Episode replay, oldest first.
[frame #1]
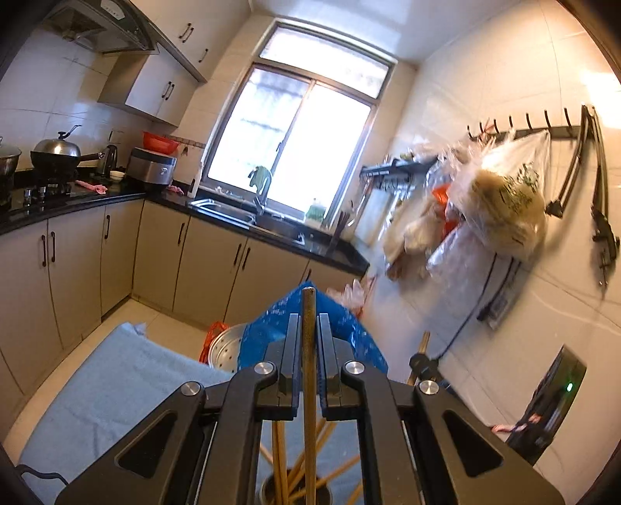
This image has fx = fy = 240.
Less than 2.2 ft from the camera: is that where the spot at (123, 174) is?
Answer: no
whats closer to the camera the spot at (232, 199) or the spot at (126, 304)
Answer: the spot at (126, 304)
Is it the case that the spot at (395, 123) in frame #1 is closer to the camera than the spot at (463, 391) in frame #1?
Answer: no
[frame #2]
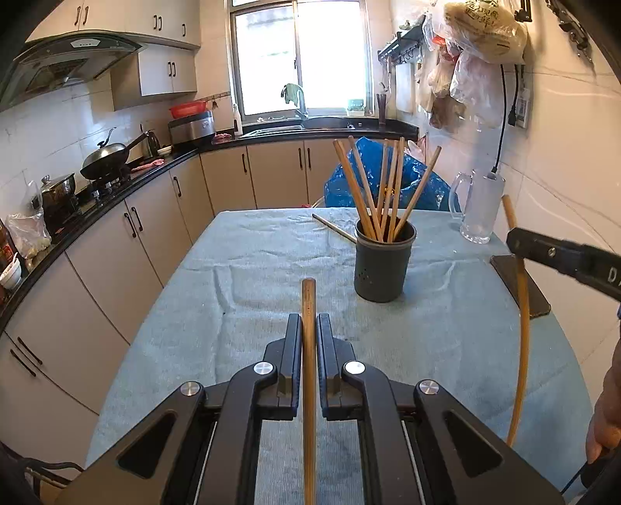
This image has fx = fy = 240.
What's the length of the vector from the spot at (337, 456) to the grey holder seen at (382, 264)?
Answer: 0.7 ft
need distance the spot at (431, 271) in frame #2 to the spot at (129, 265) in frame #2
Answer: 3.8 ft
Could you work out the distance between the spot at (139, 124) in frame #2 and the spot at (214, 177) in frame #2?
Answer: 2.7 ft
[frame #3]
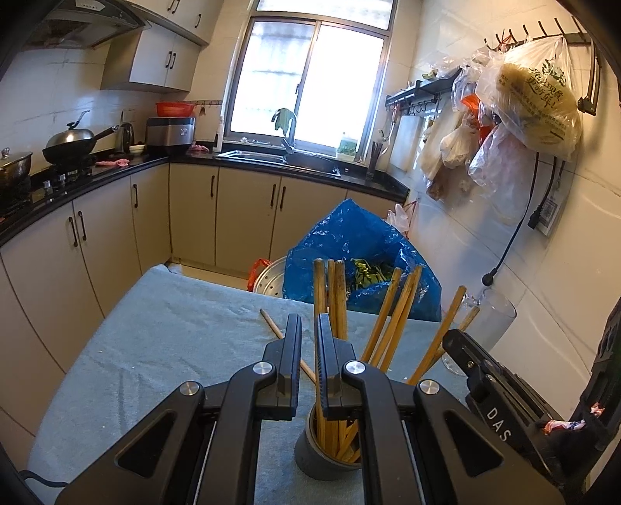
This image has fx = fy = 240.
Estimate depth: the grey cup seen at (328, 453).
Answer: 0.5 ft
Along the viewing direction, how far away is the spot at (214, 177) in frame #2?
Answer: 5.0 ft
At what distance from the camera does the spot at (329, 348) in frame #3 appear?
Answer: 0.3 ft
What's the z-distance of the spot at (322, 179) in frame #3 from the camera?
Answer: 4.1 ft
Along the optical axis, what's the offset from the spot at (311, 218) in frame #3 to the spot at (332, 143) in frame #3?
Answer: 1.2 ft
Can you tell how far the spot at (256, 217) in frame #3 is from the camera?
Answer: 4.5 ft
